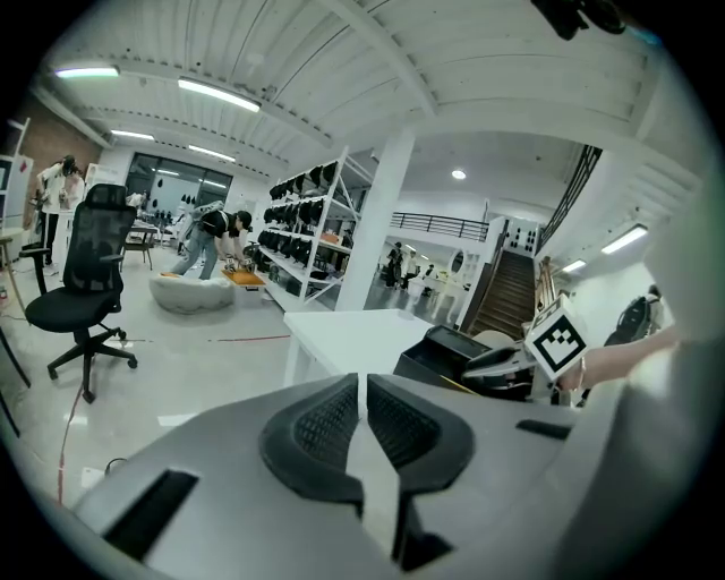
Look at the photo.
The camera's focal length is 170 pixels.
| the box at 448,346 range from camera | 34.4 centimeters |
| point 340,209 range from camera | 184.3 centimeters |
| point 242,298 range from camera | 211.9 centimeters |
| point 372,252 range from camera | 186.7 centimeters |
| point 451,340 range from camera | 38.9 centimeters |
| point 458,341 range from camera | 39.3 centimeters |
